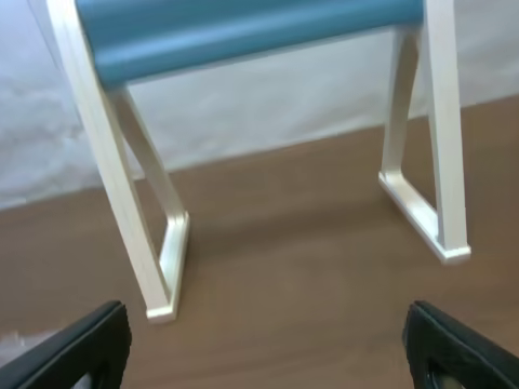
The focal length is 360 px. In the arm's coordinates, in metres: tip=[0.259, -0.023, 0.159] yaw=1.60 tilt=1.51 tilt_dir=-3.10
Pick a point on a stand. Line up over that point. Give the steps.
Stand: pixel (247, 43)
Going straight down, the gripper lands: below the picture
Gap right in the picture ≈ -0.012 m
Gap up in the picture ≈ 0.235 m
Picture right, in the arm's axes = (cos(yaw), sin(yaw)) = (cos(1.60), sin(1.60)) = (-0.029, 1.000)
Picture up, in the arm's axes = (-sin(yaw), cos(yaw)) = (-1.000, -0.029)
Move = gap right × picture right + gap up × picture up = -0.012 × (-0.029, 1.000) + 0.235 × (-1.000, -0.029) = (-0.235, -0.019) m
Goal = tip + move = (0.259, -0.023) + (-0.235, -0.019) = (0.024, -0.042) m
Distance to move = √((-0.235)² + (-0.019)²) = 0.236 m
Lined up before moving (within 0.02 m)? 0.236 ≥ 0.02, so no
